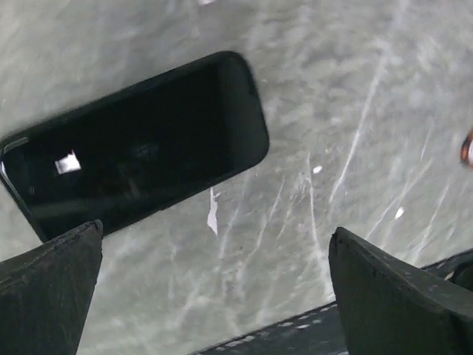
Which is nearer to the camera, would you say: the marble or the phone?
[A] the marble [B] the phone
B
